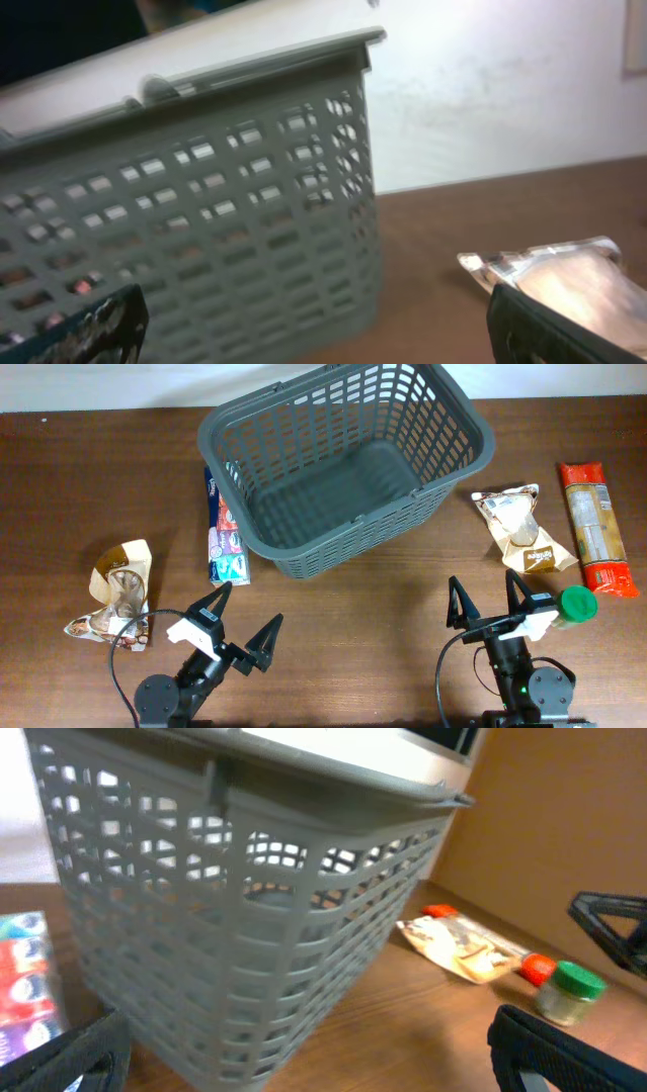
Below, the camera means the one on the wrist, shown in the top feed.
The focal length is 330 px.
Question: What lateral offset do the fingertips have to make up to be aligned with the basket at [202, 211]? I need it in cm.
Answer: left 8.4 centimeters

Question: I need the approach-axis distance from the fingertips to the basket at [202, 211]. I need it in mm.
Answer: approximately 128 millimeters

